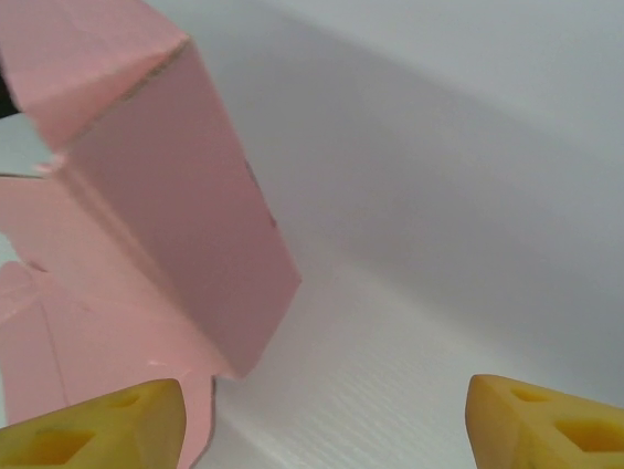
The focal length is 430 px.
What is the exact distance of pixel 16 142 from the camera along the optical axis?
0.366 meters

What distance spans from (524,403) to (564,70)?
328 mm

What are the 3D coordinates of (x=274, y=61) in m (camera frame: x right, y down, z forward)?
(-0.031, -0.145, 0.361)

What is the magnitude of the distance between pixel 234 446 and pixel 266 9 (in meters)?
0.351

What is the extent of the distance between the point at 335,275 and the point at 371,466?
11.5 cm

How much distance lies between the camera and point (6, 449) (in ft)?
0.215

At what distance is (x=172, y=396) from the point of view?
0.293 ft

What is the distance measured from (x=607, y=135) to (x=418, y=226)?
5.95 inches

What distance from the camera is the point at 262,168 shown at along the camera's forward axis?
0.325m

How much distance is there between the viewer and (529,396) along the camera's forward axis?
79mm

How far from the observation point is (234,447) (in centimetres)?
25.7

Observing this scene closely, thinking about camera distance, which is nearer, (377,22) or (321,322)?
(321,322)

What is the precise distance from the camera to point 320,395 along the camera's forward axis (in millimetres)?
262

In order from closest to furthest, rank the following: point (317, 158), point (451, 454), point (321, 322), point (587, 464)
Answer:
1. point (587, 464)
2. point (451, 454)
3. point (321, 322)
4. point (317, 158)

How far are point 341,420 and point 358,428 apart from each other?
0.011 meters

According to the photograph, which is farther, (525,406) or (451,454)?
(451,454)

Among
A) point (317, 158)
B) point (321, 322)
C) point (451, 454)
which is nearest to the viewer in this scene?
point (451, 454)

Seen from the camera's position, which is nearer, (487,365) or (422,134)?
(487,365)

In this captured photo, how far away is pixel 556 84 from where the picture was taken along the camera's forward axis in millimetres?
318

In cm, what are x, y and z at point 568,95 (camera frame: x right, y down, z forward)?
(19.0, -10.3, 31.3)

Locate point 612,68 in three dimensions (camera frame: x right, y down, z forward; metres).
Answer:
(0.225, -0.125, 0.316)

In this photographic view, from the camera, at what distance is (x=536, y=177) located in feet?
0.963

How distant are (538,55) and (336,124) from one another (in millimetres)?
166
